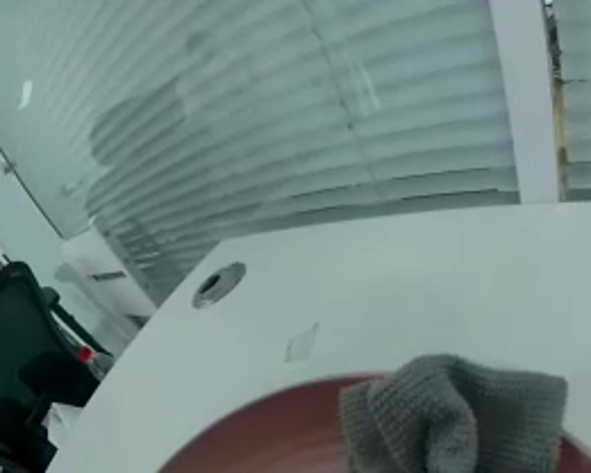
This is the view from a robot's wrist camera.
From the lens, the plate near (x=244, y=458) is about 6 inches away.
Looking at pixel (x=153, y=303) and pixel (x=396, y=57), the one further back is pixel (x=153, y=303).
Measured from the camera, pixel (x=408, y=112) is 11 inches away.
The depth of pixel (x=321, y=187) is 16 inches.
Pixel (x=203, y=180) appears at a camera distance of 20 inches.
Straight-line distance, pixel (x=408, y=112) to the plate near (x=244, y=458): 11 inches.
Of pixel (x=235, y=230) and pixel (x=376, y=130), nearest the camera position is pixel (x=376, y=130).
